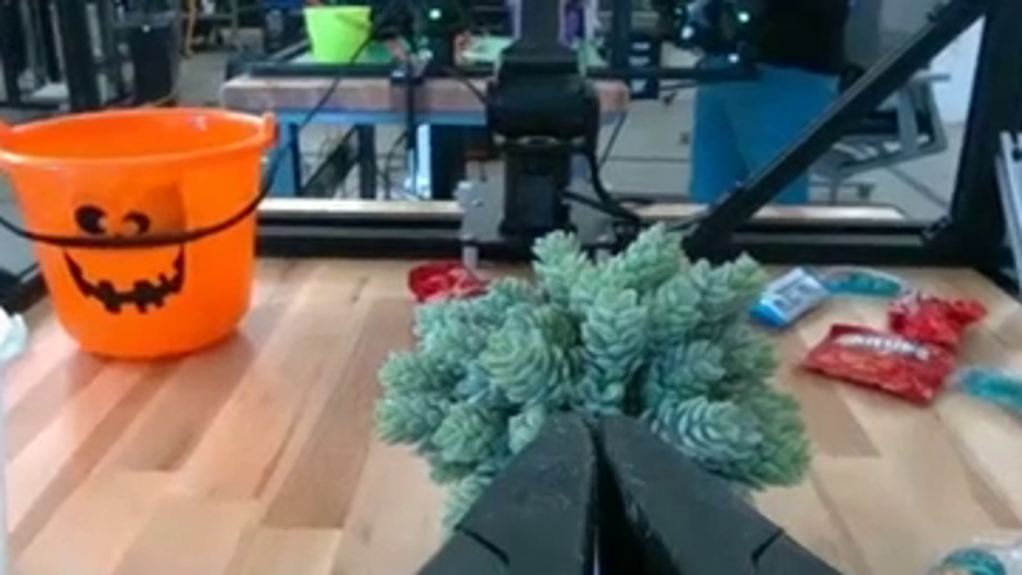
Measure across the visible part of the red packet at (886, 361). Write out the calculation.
Physical size: about 7.5 cm
Endpoints: (822, 343), (944, 379)
Size in pixels = sqrt((944 - 822)^2 + (379 - 343)^2) = 127 px
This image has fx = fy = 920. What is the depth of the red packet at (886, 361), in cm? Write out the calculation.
Distance = focal length * physical size / size in pixels = 920 * 7.5 / 127 = 54.3 cm
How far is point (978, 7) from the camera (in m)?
0.69
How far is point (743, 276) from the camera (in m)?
0.32
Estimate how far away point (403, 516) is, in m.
0.42
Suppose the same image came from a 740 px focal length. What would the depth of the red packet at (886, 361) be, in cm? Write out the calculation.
Distance = focal length * physical size / size in pixels = 740 * 7.5 / 127 = 43.7 cm
